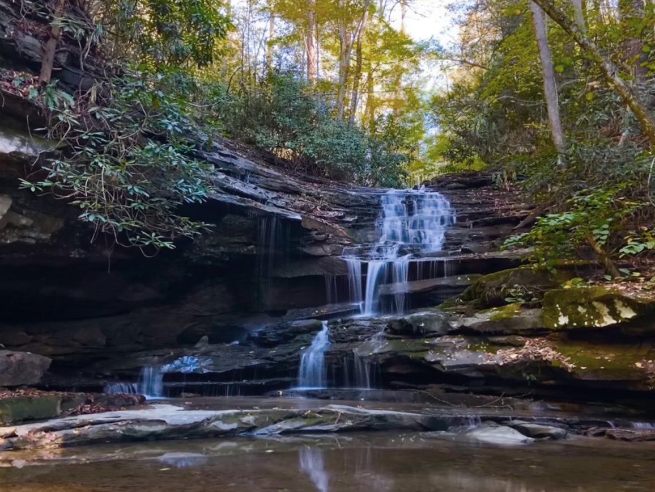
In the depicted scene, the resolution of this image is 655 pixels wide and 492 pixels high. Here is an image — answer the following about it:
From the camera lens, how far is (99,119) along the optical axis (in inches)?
313

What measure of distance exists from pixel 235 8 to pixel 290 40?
8.25 feet

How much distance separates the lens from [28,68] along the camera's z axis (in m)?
7.58

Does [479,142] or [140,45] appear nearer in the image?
[140,45]

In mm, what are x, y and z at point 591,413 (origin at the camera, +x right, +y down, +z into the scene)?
(3338, 2122, 6353)

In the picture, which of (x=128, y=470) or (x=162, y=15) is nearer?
(x=128, y=470)

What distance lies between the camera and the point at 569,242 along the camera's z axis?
7.52m

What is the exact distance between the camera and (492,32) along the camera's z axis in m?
17.5

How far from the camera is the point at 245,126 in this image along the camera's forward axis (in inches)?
609

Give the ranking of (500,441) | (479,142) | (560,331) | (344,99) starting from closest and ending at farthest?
(500,441)
(560,331)
(479,142)
(344,99)

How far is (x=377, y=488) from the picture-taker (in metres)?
3.49

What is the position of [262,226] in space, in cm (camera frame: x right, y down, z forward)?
(-140, -42, 1069)

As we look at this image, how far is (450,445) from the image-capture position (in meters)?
5.04

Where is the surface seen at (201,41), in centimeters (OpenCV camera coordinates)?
(-246, -399, 978)

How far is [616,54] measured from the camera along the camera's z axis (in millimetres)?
7783

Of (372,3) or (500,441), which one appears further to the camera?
(372,3)

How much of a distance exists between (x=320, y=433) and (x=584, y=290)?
3.82m

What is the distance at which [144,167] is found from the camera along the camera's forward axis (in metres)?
8.18

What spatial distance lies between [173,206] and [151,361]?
3.00 m

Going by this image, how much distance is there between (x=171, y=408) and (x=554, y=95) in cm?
1012

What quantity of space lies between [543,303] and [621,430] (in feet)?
6.34

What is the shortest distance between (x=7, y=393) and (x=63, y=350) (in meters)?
3.93

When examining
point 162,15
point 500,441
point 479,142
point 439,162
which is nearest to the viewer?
point 500,441
